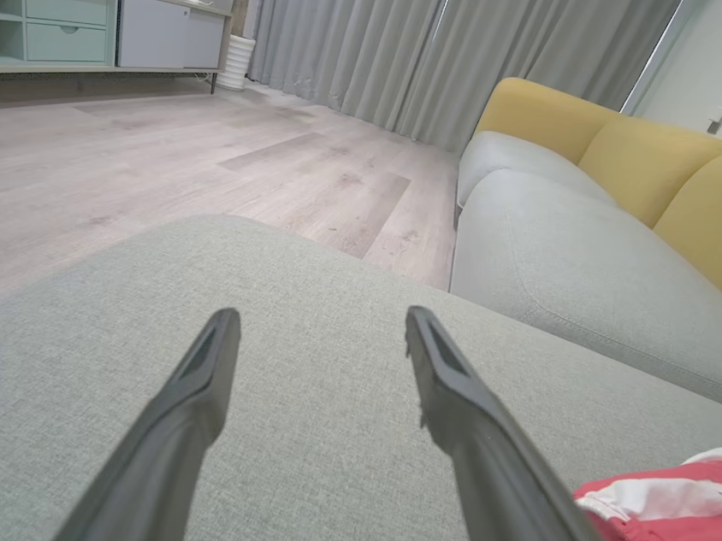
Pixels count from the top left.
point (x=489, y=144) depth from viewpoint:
213.8 centimeters
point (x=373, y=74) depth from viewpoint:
358.4 centimeters
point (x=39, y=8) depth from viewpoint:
145.7 centimeters
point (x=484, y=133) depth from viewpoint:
257.4 centimeters
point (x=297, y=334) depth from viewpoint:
32.6 centimeters
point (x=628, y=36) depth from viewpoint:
315.0 centimeters
